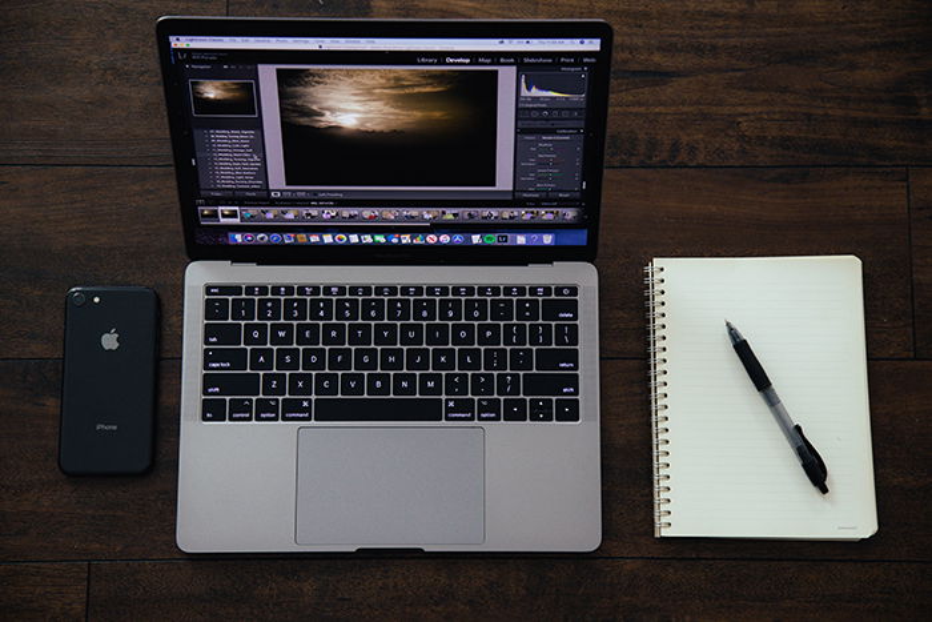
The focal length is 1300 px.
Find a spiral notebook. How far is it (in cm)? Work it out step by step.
Position in the image: (734, 418)
Opposite edges: (747, 259), (771, 536)
Apparent span = √((771 − 747)² + (536 − 259)²) = 278 px
True span ≈ 20.2 cm
Distance = focal length × true span ÷ apparent span = 1300 × 20.2 ÷ 278 = 94.5 cm
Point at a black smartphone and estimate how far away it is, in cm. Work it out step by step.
Position in the image: (108, 381)
Opposite edges: (103, 474), (115, 287)
Apparent span = √((115 − 103)² + (474 − 287)²) = 187 px
True span ≈ 13.7 cm
Distance = focal length × true span ÷ apparent span = 1300 × 13.7 ÷ 187 = 95.2 cm
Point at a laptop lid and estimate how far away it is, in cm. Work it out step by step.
Position in the image: (389, 137)
Opposite edges: (173, 133), (601, 141)
Apparent span = √((601 − 173)² + (141 − 133)²) = 428 px
True span ≈ 29.7 cm
Distance = focal length × true span ÷ apparent span = 1300 × 29.7 ÷ 428 = 90.2 cm
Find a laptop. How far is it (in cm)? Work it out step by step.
Position in the image: (389, 281)
Opposite edges: (381, 21), (397, 545)
Apparent span = √((397 − 381)² + (545 − 21)²) = 524 px
True span ≈ 37.3 cm
Distance = focal length × true span ÷ apparent span = 1300 × 37.3 ÷ 524 = 92.5 cm
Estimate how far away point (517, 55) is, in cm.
88.2
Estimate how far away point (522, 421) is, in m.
0.932
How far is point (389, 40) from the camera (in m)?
0.877
